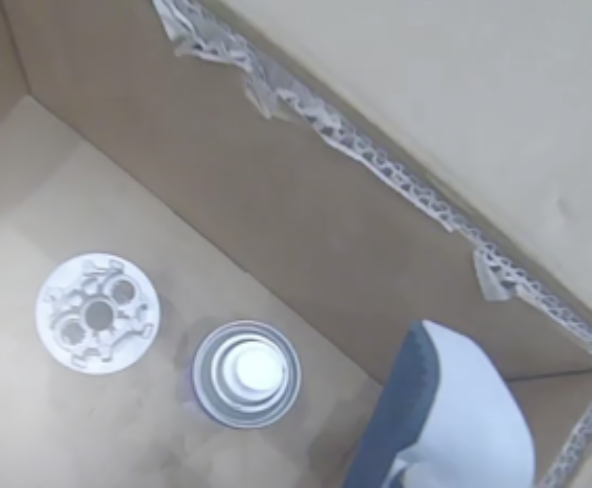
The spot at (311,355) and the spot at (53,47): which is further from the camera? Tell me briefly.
Farther: the spot at (311,355)
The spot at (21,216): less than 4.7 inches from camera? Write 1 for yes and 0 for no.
0
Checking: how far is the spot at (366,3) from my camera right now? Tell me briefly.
That's 7.3 inches.
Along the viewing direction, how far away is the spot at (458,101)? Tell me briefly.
Close to 7.2 inches.
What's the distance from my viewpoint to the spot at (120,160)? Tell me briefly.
Depth: 11.9 inches.
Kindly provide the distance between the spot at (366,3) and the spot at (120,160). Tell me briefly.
roughly 6.8 inches
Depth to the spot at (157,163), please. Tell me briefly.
About 10.7 inches from the camera.
